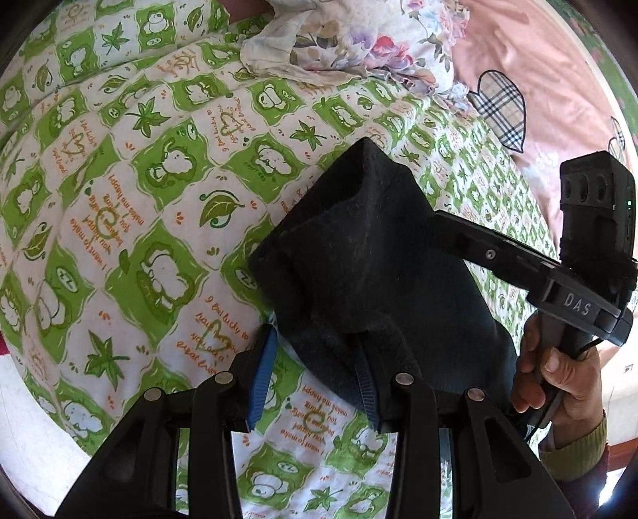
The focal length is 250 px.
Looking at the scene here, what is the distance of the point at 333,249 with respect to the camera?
0.111m

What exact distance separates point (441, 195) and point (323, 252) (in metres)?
0.200

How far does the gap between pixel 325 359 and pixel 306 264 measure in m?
0.051

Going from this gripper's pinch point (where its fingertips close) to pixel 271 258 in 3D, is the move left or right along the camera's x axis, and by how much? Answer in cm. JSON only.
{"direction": "left", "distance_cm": 2.0}

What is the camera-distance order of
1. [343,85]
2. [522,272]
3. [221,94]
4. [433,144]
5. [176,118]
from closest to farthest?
[522,272] → [176,118] → [221,94] → [343,85] → [433,144]

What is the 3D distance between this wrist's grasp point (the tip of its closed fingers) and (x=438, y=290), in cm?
9.6

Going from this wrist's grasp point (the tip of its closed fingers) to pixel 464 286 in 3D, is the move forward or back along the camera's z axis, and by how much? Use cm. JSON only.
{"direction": "forward", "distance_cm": 3.6}

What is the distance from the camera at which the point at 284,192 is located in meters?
0.141

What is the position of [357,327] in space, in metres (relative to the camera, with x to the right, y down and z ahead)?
(0.020, 0.027, 0.109)

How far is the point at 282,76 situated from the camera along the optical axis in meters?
0.157

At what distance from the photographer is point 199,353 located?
3.99 inches

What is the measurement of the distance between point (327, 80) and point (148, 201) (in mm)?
192

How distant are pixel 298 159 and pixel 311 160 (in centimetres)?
1.0

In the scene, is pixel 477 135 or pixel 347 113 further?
pixel 477 135

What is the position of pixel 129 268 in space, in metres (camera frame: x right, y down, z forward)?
(-0.085, 0.000, 0.090)

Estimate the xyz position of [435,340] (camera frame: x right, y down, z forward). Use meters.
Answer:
(0.086, 0.051, 0.154)

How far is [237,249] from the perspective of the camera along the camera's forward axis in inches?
4.75

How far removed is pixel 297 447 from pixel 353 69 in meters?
0.331

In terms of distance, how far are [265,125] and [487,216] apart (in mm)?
325

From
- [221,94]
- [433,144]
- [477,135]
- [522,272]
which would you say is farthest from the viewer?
[477,135]

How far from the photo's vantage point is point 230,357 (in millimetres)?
108

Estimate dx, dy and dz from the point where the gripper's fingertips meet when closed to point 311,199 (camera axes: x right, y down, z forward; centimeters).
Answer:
(-0.1, -7.3, 0.4)

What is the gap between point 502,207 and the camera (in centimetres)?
32.0

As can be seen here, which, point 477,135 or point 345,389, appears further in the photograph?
point 477,135

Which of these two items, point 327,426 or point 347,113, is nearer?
point 327,426

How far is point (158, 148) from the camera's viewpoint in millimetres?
101

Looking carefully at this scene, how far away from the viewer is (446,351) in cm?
15.5
